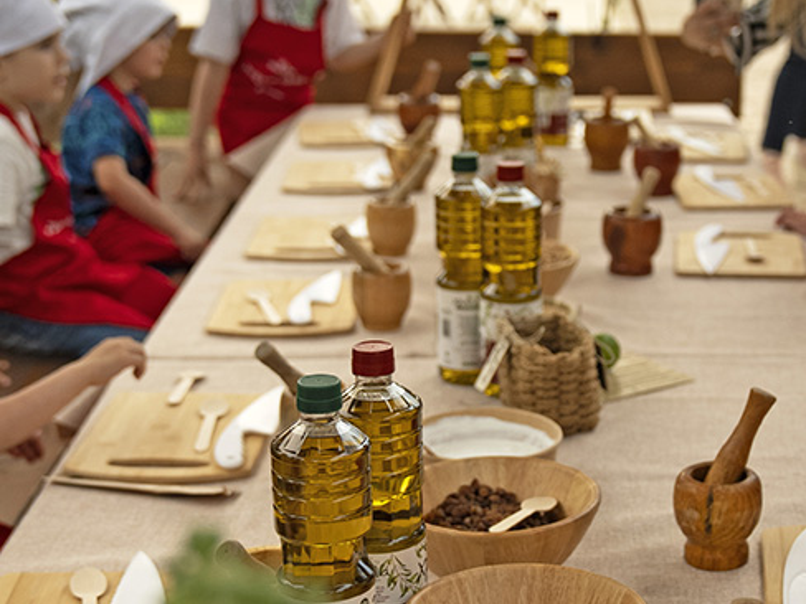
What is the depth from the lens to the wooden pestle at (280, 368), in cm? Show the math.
Edge pixels: (256, 345), (297, 387)
Physical size across the view ≈ 5.1 cm
Apparent size = √((297 − 256)² + (387 − 345)²) = 59 px
Focal length ≈ 1490 px
Distance from the camera = focal length × physical size / apparent size = 1490 × 5.1 / 59 = 128.8 cm
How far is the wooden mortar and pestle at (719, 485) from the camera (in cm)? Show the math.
Edge pixels: (752, 388), (730, 570)
Physical size across the view ≈ 17.7 cm
Apparent size = √((752 − 730)² + (570 − 388)²) = 183 px
Distance from the camera = focal length × physical size / apparent size = 1490 × 17.7 / 183 = 144.1 cm
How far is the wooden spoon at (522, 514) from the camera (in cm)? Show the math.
Edge pixels: (489, 526), (559, 509)
Physical size across the view ≈ 6.5 cm
Apparent size = √((559 − 489)² + (526 − 509)²) = 72 px
Distance from the camera = focal length × physical size / apparent size = 1490 × 6.5 / 72 = 134.5 cm
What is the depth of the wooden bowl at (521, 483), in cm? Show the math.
Edge pixels: (424, 514), (600, 501)
Physical size across the view ≈ 16.0 cm
Apparent size = √((600 − 424)² + (514 − 501)²) = 176 px
Distance from the camera = focal length × physical size / apparent size = 1490 × 16.0 / 176 = 135.5 cm
